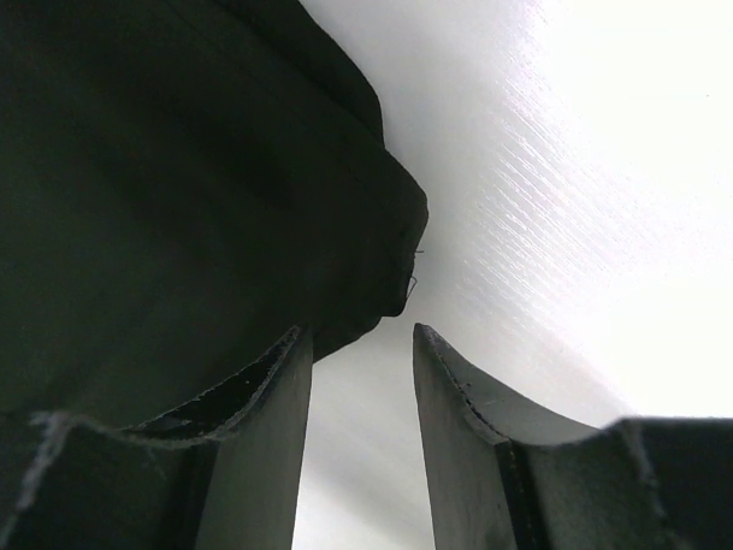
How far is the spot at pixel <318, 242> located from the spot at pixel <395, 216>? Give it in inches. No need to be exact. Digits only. 1
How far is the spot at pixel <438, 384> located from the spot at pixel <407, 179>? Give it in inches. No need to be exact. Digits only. 3
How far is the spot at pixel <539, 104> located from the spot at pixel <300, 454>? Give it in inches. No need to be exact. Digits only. 4
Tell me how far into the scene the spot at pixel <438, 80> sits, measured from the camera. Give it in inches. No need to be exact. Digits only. 5
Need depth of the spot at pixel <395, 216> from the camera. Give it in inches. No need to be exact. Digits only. 6
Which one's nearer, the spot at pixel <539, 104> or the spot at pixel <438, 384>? spot at pixel <438, 384>
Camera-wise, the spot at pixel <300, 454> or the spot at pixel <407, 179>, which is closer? spot at pixel <300, 454>
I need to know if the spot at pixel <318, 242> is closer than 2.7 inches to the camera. Nope.
